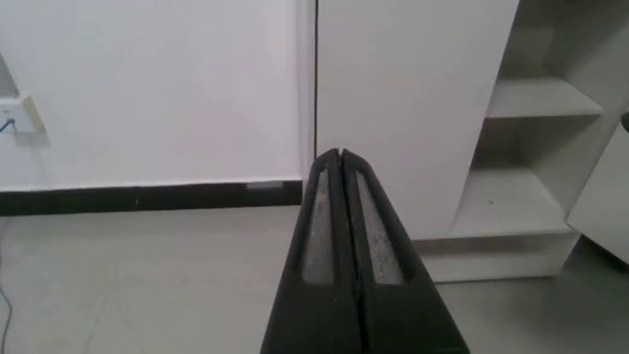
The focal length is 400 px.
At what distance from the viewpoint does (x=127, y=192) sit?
731 mm

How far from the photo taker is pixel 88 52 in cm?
60.1

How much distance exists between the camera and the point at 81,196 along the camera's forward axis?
726mm

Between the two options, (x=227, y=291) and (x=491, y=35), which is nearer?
(x=491, y=35)

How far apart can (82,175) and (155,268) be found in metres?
0.22

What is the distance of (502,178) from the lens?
28.22 inches

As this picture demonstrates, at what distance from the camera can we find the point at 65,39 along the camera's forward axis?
58.8cm

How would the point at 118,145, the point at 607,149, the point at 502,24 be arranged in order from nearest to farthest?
the point at 502,24
the point at 607,149
the point at 118,145

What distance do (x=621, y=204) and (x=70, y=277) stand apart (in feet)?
2.80

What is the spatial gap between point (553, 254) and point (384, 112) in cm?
46.7

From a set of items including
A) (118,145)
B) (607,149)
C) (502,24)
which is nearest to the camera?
(502,24)

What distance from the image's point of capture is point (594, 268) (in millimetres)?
733

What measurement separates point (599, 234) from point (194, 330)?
0.62 metres

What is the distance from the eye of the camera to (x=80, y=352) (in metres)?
0.57

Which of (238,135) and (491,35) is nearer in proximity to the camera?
(491,35)

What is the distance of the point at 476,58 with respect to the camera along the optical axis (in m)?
0.44

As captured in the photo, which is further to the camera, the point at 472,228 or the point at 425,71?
the point at 472,228

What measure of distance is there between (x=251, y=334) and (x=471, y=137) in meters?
0.42

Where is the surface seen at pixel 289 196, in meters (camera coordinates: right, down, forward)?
(-0.052, 0.038, 0.784)

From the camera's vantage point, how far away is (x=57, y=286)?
0.65m

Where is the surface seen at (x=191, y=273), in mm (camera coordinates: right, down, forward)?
(-214, 166, 674)

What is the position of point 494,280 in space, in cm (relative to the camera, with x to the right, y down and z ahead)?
(32.2, 18.6, 71.2)

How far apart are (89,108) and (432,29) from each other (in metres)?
0.55
